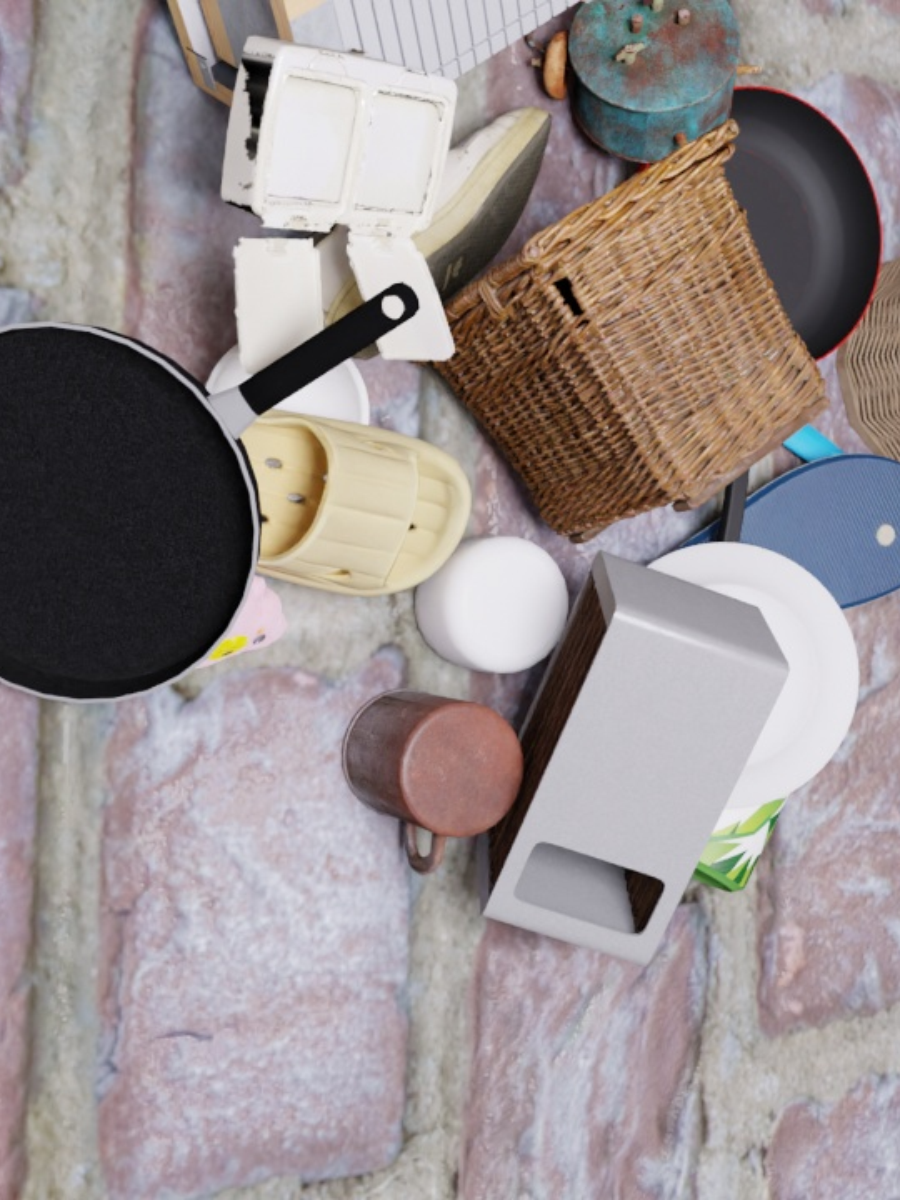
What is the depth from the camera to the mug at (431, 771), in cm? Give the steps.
Edge pixels: (381, 694), (488, 831)
Real size parallel to the image plane ≈ 11.5 cm
Apparent size = √((488 − 381)² + (831 − 694)²) = 174 px
Focal length ≈ 1530 px
Distance = focal length × real size / apparent size = 1530 × 11.5 / 174 = 101.1 cm
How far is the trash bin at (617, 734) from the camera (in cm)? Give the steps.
Edge pixels: (702, 586), (549, 938)
Real size parallel to the image plane ≈ 25.1 cm
Apparent size = √((702 − 549)² + (938 − 586)²) = 384 px
Distance = focal length × real size / apparent size = 1530 × 25.1 / 384 = 100.0 cm
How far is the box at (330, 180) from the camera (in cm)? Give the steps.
Edge pixels: (252, 36), (252, 374)
Real size parallel to the image plane ≈ 19.5 cm
Apparent size = 374 − 36 = 338 px
Distance = focal length × real size / apparent size = 1530 × 19.5 / 338 = 88.3 cm
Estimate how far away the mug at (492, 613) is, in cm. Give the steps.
Edge pixels: (414, 605), (569, 605)
Real size parallel to the image plane ≈ 10.7 cm
Apparent size = 569 − 414 = 155 px
Distance = focal length × real size / apparent size = 1530 × 10.7 / 155 = 105.6 cm
